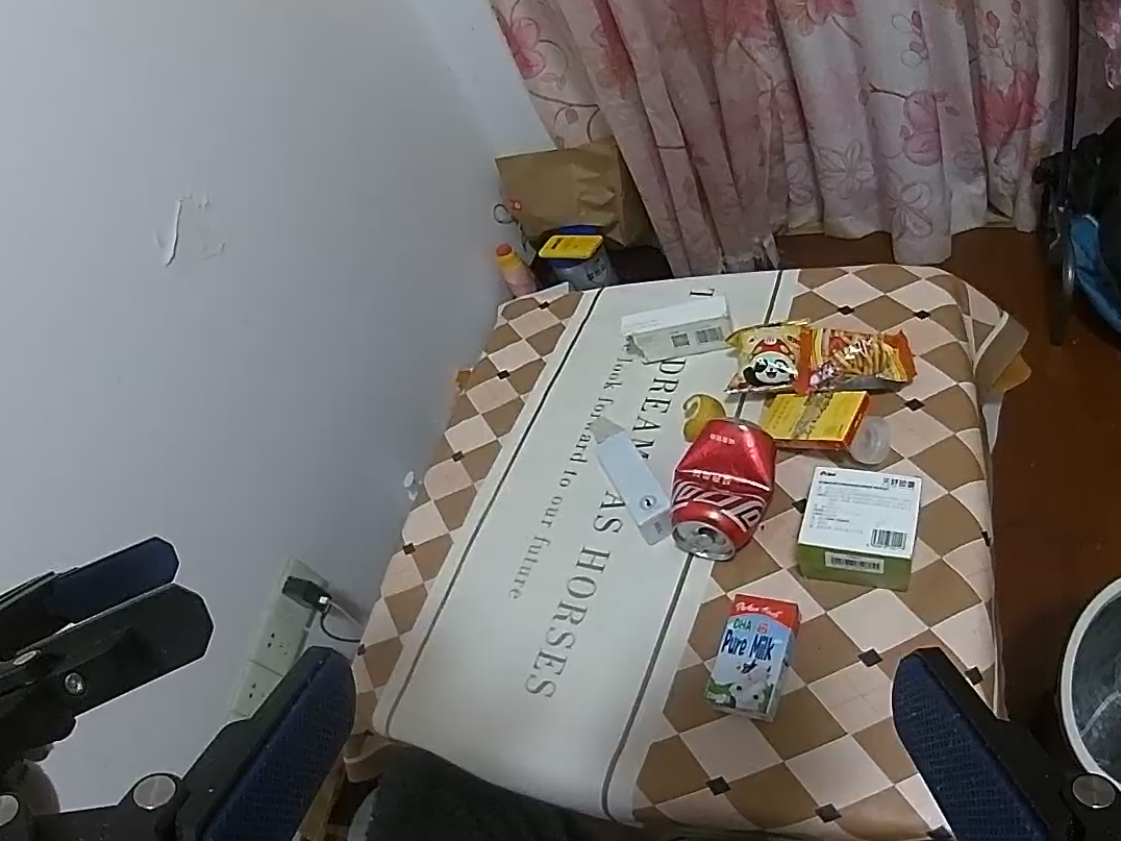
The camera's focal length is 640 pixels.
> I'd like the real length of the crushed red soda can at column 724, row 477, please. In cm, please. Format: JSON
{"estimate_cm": 11.4}
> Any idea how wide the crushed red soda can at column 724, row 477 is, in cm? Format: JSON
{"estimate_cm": 7.8}
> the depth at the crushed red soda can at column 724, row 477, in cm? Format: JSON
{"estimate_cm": 51.1}
